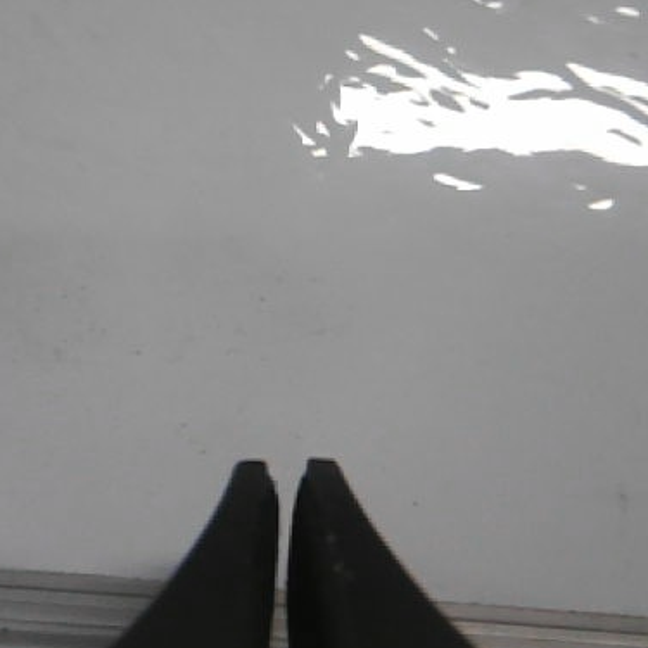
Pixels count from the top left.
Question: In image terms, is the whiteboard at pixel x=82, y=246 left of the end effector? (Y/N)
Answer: Y.

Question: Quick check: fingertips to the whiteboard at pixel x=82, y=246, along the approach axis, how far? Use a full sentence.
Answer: The along-axis distance from the fingertips to the whiteboard at pixel x=82, y=246 works out to 7.1 centimeters.

